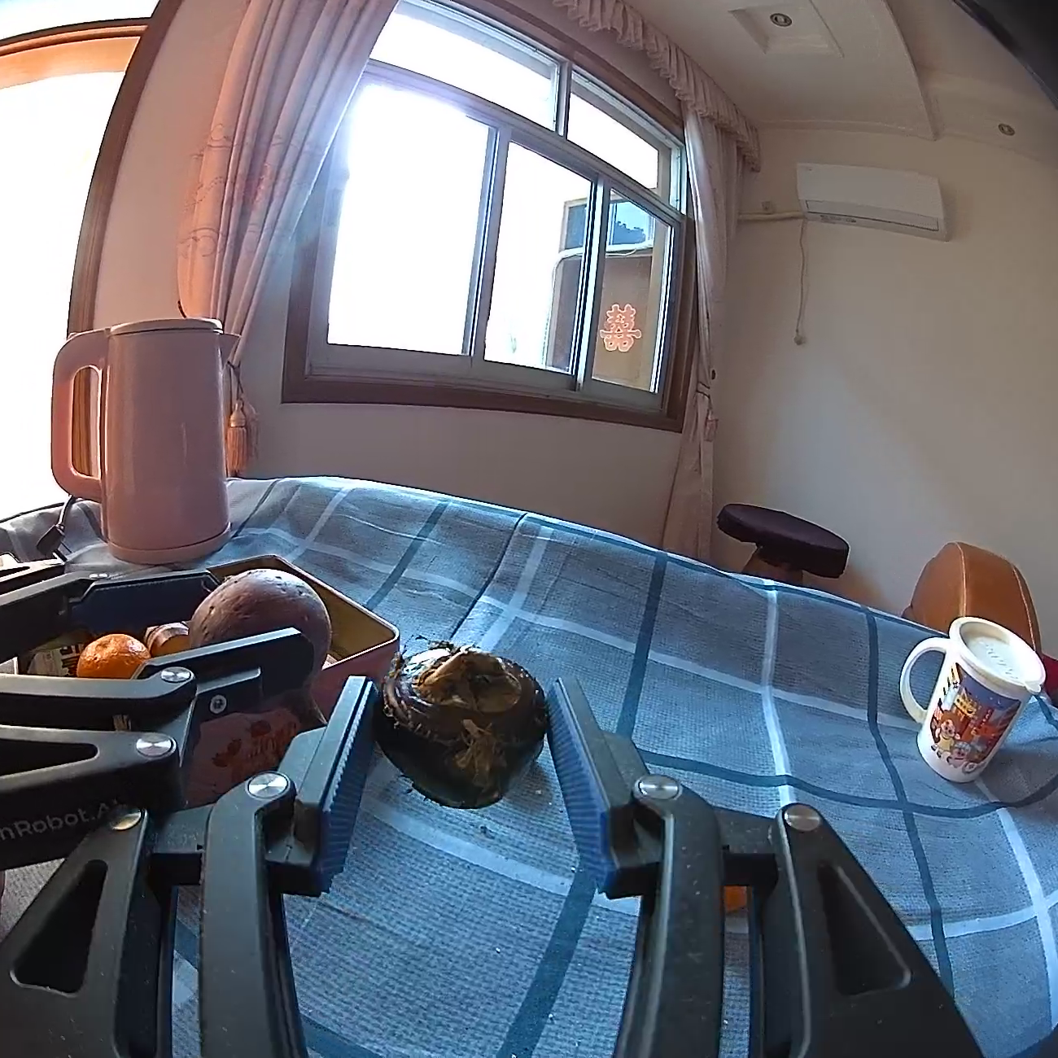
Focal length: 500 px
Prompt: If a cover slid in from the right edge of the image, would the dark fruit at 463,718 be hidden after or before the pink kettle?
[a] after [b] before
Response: b

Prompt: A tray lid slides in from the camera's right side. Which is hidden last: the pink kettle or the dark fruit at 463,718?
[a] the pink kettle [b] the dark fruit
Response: a

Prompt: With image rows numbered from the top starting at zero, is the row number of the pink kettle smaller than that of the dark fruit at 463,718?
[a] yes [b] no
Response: a

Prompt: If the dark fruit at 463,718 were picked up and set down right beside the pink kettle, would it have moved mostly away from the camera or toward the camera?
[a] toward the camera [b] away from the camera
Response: b

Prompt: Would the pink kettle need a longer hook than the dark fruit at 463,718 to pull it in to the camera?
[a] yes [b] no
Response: a

